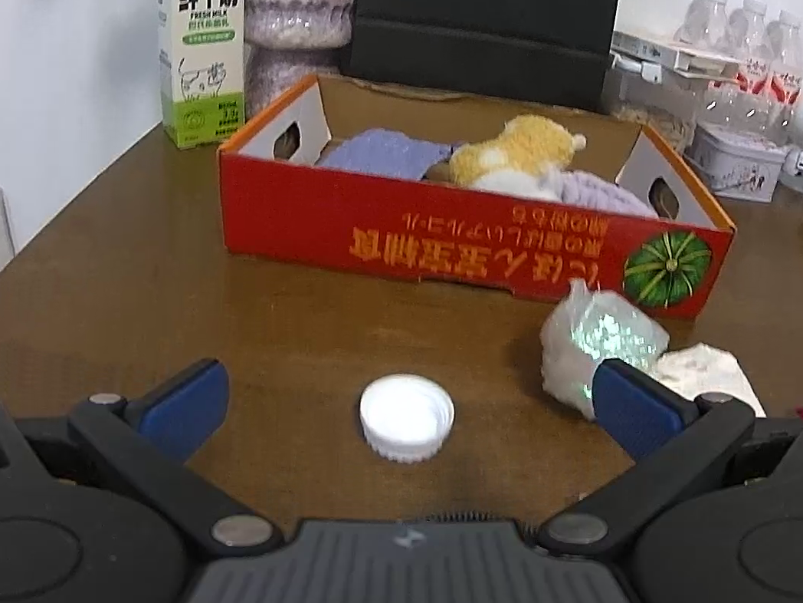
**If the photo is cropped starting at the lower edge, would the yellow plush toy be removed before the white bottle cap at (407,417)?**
no

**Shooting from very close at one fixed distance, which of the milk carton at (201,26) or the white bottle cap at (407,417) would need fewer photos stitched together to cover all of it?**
the white bottle cap

